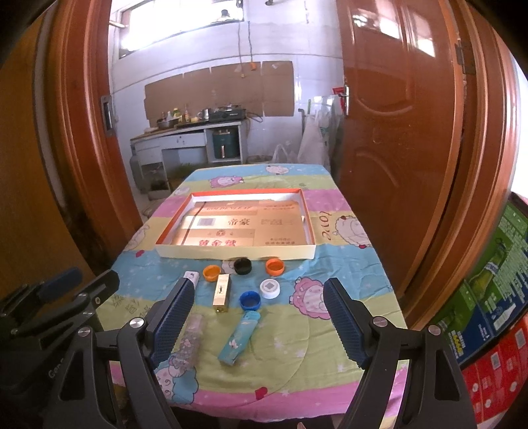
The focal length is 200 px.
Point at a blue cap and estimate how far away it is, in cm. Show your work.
Location: (250, 300)
Endpoints: (239, 300), (260, 300)
Span in the image = 260 - 239 = 21 px
True span ≈ 3.0 cm
Depth = focal length * true span / span in the image = 200 * 3.0 / 21 = 28.6 cm
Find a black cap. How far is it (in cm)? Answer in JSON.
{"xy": [243, 264], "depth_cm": 34.6}
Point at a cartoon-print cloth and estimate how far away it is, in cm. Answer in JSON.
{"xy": [294, 370], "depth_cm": 19.6}
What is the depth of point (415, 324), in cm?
49.5
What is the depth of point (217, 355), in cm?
21.6
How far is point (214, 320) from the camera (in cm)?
26.1
